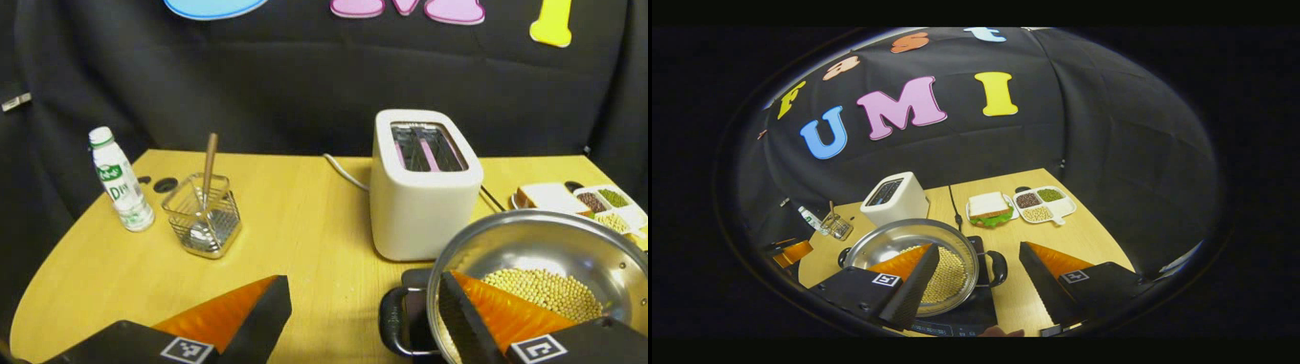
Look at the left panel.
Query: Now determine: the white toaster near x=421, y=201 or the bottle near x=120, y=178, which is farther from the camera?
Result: I'd go with the bottle.
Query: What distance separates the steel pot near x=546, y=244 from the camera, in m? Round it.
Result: 0.29 metres.
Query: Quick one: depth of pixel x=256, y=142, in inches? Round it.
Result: About 32 inches.
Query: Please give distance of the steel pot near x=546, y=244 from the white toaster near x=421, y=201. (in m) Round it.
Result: Around 0.17 metres.
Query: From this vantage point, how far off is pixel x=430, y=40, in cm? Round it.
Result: The camera is 61 centimetres from pixel x=430, y=40.
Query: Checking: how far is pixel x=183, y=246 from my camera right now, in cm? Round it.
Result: Around 46 centimetres.
